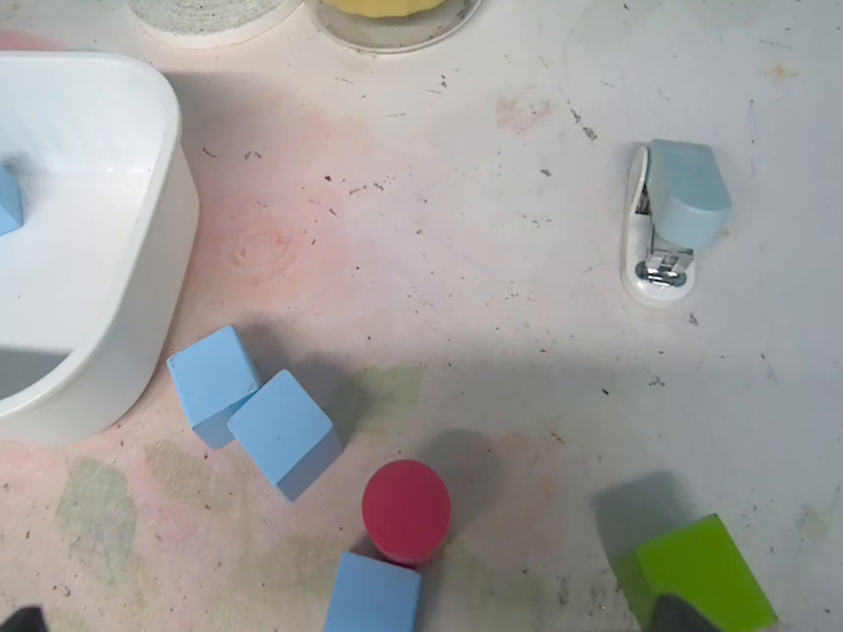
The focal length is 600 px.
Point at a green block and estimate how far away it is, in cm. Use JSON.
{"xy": [703, 575], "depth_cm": 18.3}
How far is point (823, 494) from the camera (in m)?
0.218
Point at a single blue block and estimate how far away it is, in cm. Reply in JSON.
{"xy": [371, 616], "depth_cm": 20.2}
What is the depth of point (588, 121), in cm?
31.1
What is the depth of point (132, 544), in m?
0.238
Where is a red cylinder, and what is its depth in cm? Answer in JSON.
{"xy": [404, 511], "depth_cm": 20.2}
